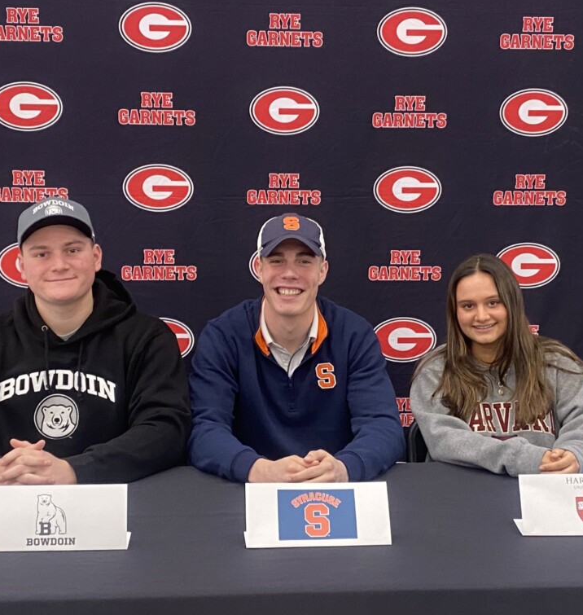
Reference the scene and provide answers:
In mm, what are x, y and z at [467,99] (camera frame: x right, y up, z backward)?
(537, 631, -2273)

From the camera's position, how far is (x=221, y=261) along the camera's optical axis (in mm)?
2283

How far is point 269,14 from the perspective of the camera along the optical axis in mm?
2201

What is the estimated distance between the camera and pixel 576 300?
2.35 m

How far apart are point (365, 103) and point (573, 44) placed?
66 cm

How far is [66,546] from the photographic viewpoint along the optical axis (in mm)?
1118

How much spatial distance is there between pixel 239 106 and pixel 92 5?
51 centimetres

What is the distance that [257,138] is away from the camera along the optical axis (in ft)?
7.38

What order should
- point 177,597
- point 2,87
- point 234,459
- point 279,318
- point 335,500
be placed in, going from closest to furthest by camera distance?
point 177,597
point 335,500
point 234,459
point 279,318
point 2,87

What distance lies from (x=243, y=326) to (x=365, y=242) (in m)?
0.65

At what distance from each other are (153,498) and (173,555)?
0.85 feet

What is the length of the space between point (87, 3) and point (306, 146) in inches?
29.6

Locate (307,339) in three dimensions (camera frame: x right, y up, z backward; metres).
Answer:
(0.04, -0.08, -1.80)

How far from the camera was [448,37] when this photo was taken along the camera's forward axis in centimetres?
225

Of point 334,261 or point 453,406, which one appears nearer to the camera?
point 453,406

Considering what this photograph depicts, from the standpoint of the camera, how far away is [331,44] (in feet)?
7.30

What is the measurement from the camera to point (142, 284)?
7.51ft

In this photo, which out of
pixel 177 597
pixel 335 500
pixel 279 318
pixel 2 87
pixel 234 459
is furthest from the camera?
pixel 2 87

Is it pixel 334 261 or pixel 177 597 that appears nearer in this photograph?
pixel 177 597

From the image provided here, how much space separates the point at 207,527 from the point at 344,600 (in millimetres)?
300

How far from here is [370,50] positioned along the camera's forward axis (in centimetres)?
224

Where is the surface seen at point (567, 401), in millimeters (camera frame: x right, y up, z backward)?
(632, -216, -1682)

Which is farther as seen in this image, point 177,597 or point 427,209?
point 427,209
